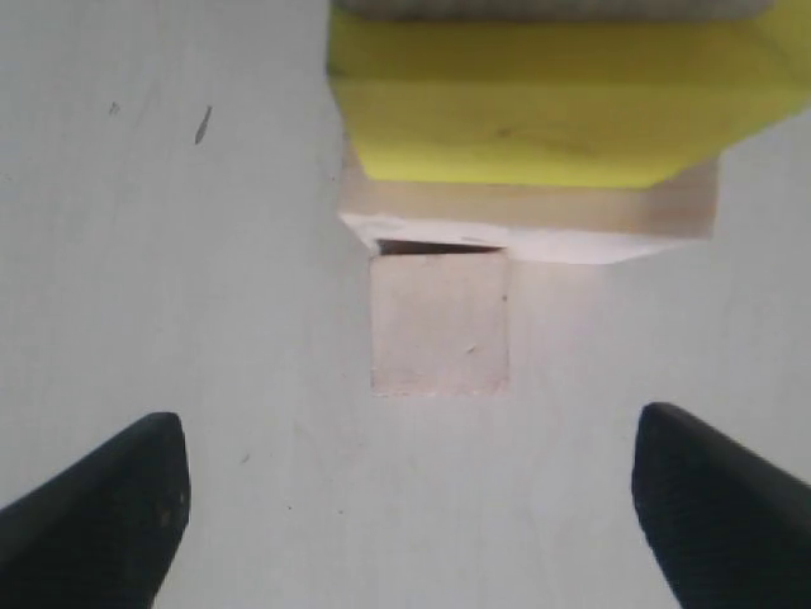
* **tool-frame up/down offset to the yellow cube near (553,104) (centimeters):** up by 7
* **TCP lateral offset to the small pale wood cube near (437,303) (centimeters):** right by 1
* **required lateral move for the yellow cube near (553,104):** right
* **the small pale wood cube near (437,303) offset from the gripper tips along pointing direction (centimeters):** 6
